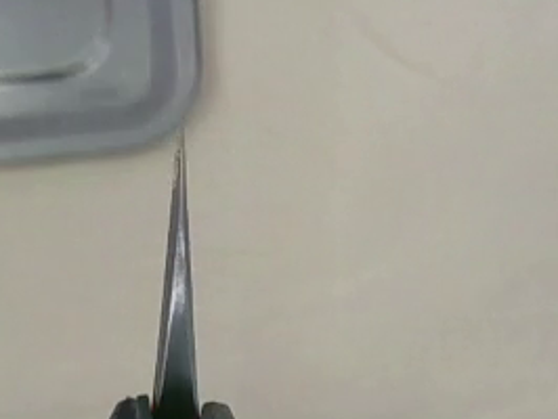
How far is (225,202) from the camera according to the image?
0.341 m

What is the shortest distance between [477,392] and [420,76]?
5.09 inches

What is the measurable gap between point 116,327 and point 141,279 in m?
0.022

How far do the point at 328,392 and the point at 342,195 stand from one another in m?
0.080

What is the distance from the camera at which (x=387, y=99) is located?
35.0 cm

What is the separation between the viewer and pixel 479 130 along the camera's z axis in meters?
0.349

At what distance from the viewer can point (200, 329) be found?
0.331 m

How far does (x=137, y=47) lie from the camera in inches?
13.76

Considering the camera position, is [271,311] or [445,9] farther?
[445,9]

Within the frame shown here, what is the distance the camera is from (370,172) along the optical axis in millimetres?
344

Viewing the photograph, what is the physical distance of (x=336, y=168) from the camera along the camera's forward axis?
344 millimetres

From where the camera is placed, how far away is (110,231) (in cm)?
33.7

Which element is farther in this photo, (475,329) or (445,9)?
(445,9)

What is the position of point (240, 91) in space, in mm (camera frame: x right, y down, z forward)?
(-17, -48, 349)

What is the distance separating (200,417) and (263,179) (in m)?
0.219

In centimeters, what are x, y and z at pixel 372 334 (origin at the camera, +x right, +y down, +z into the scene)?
(3.7, 5.0, 33.3)

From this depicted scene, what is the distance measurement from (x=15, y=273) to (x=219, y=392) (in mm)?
98

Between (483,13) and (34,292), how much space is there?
21.5cm

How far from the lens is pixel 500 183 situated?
34.5cm

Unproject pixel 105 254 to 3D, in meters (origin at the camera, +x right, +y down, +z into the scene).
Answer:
(-0.071, 0.018, 0.336)
